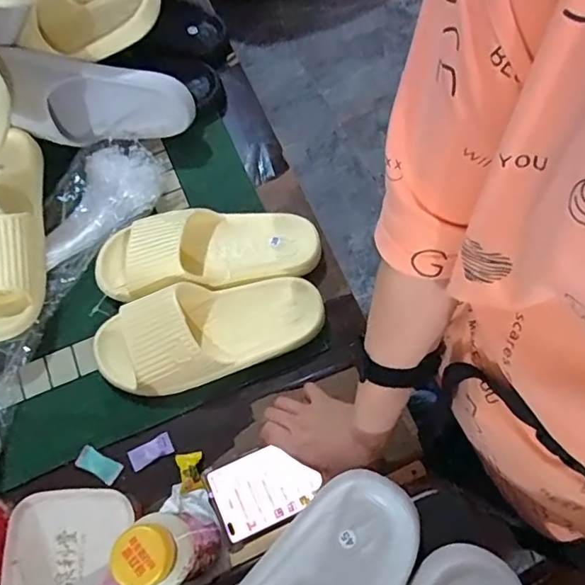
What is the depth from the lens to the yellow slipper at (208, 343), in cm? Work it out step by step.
Edge pixels: (98, 370), (314, 285)
Real size across the line of sight ≈ 24.4 cm
Size in the image = √((314 − 98)² + (370 − 285)²) = 232 px
Focal length ≈ 510 px
Depth = focal length × real size ÷ size in the image = 510 × 24.4 ÷ 232 = 53.6 cm
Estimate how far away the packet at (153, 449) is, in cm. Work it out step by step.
Edge pixels: (130, 463), (171, 441)
Real size across the line of sight ≈ 4.9 cm
Size in the image = √((171 − 130)² + (463 − 441)²) = 47 px
Depth = focal length × real size ÷ size in the image = 510 × 4.9 ÷ 47 = 53.2 cm
